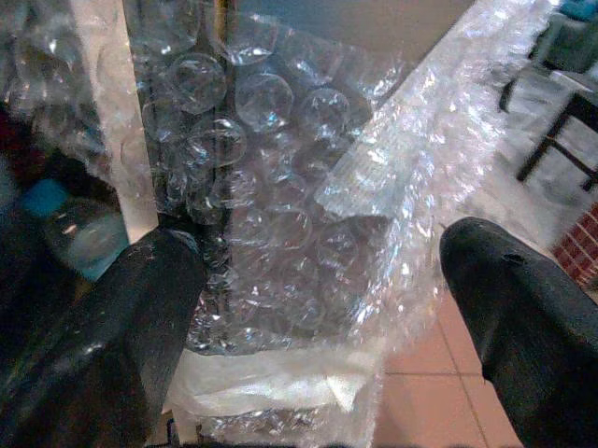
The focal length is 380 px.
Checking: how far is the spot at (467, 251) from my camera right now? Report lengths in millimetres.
I'd estimate 89 millimetres.
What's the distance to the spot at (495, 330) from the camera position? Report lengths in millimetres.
The camera is 77 millimetres from the spot at (495, 330).
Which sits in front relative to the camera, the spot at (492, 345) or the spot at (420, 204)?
Pretty sure it's the spot at (492, 345).
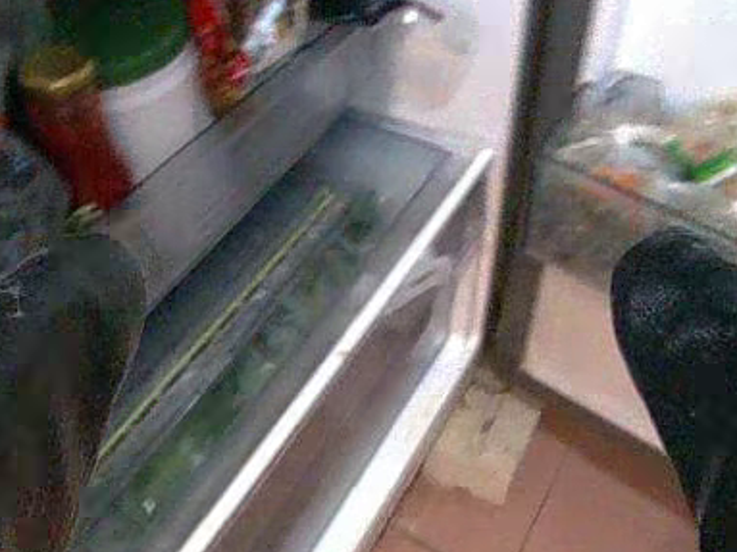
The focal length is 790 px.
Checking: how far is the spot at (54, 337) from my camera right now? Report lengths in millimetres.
I'd estimate 71 millimetres.
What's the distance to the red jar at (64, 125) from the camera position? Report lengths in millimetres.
The camera is 410 millimetres from the red jar at (64, 125).
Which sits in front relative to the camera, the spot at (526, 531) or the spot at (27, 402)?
Pretty sure it's the spot at (27, 402).
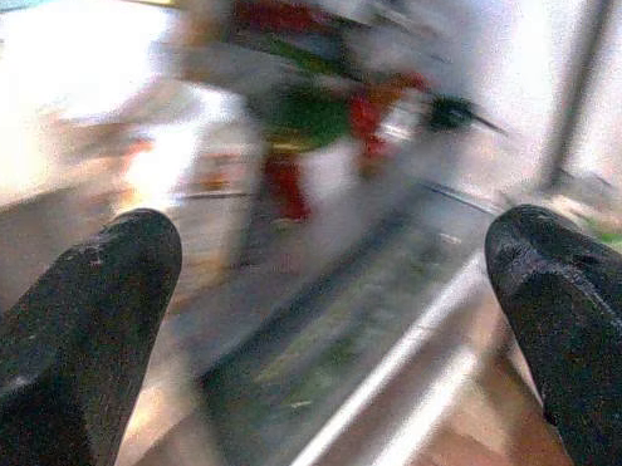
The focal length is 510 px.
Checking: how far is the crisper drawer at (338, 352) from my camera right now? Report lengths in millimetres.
I'd estimate 536 millimetres.
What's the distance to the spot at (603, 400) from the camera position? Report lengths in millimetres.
The camera is 67 millimetres from the spot at (603, 400).
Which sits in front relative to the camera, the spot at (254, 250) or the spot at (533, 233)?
Pretty sure it's the spot at (533, 233).
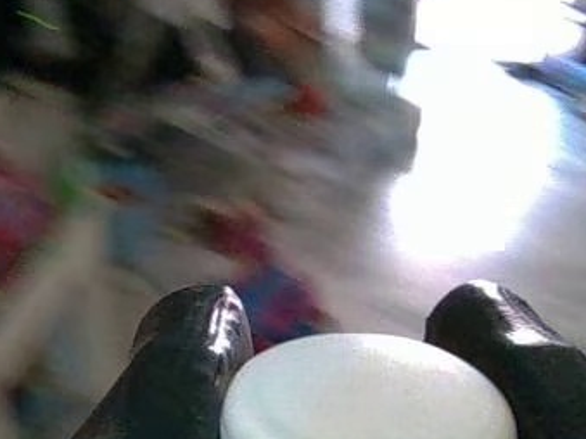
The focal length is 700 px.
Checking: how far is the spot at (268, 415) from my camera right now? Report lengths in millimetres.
I'd estimate 63 millimetres.
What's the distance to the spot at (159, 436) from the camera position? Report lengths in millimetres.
The camera is 60 millimetres from the spot at (159, 436).
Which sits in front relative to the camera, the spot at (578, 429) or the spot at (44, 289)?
Pretty sure it's the spot at (578, 429).
